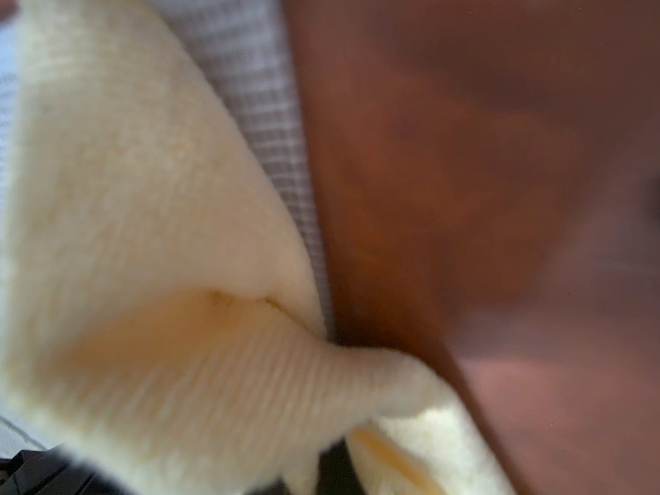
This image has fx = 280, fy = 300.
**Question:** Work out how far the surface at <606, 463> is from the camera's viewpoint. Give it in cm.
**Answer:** 8.1 cm.

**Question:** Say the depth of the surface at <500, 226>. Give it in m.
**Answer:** 0.056 m.

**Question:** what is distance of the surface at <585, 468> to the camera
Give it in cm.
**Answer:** 8.5 cm.

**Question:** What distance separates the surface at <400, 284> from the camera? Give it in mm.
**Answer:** 72 mm.

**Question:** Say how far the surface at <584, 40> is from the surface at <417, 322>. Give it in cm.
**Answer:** 5.9 cm.

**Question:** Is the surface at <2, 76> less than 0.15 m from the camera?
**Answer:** Yes.

